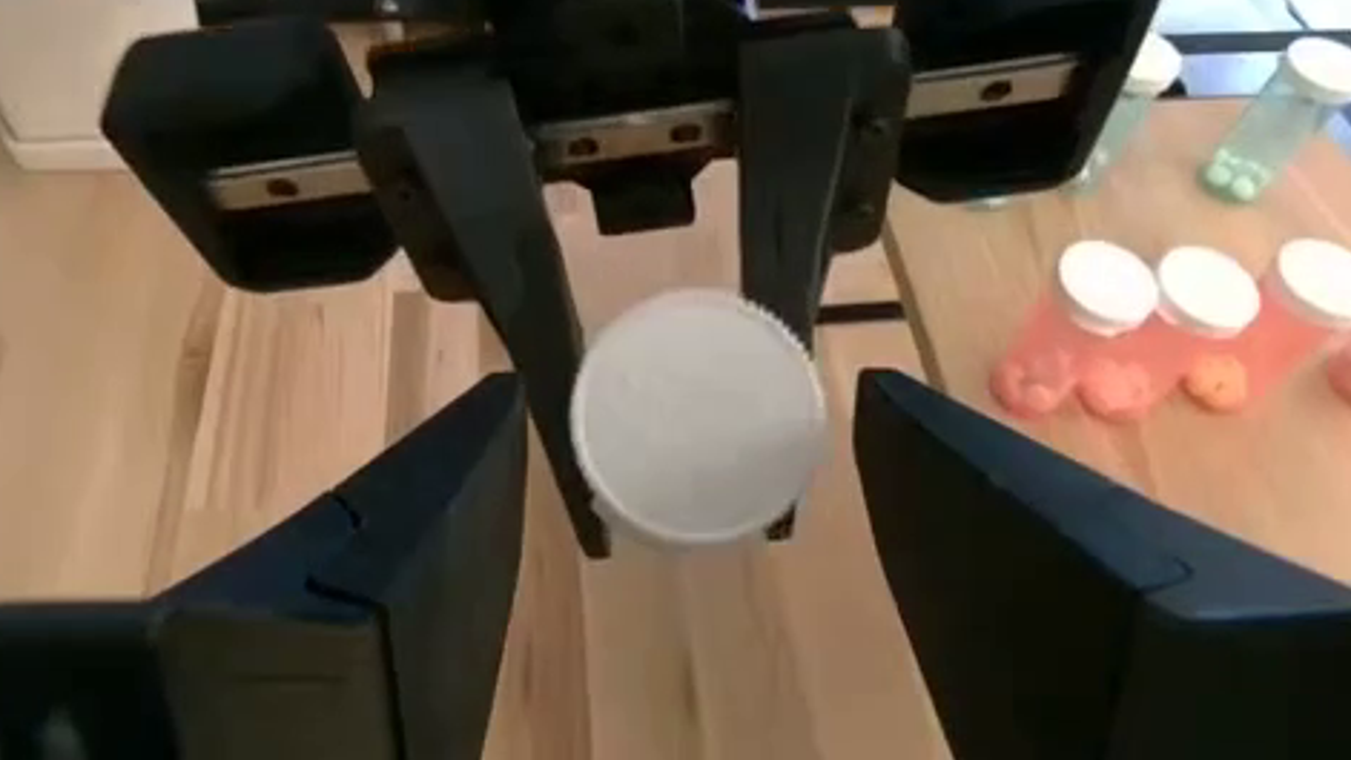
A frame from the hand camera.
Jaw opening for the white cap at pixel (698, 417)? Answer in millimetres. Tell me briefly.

Best guess: 27 millimeters.

